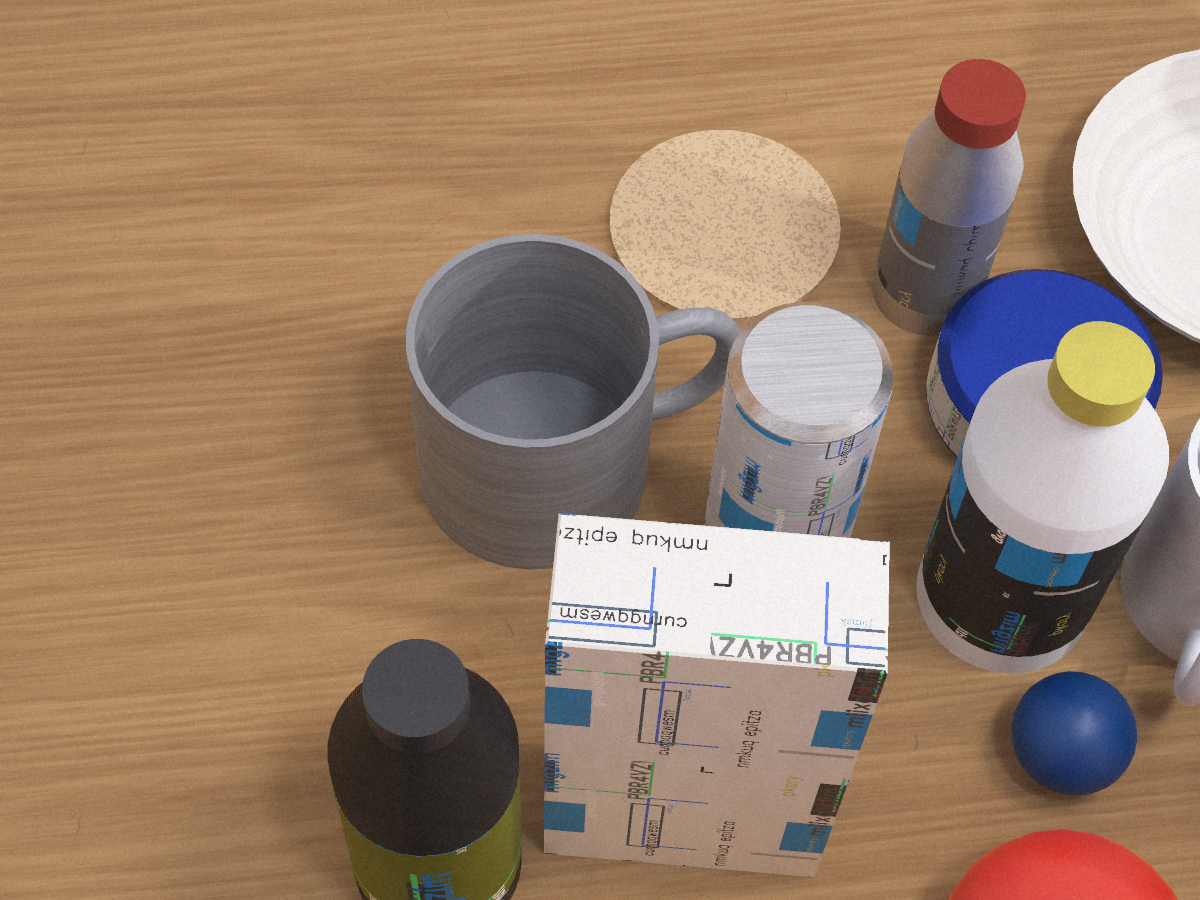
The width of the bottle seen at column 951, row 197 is 43 millimeters.
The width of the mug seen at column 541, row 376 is 100 millimeters.
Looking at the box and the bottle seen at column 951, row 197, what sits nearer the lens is the box.
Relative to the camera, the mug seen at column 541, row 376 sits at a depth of 810 millimeters.
